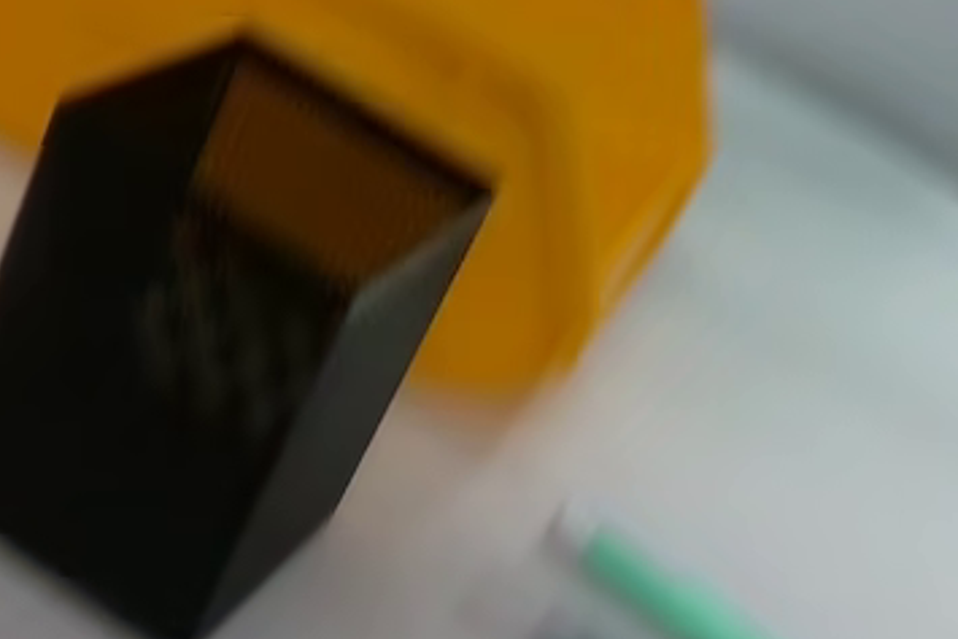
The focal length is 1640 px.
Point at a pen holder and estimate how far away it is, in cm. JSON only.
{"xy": [203, 311], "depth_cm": 32.2}
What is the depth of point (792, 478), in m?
0.528
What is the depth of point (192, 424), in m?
0.329
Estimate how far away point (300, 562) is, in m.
0.398
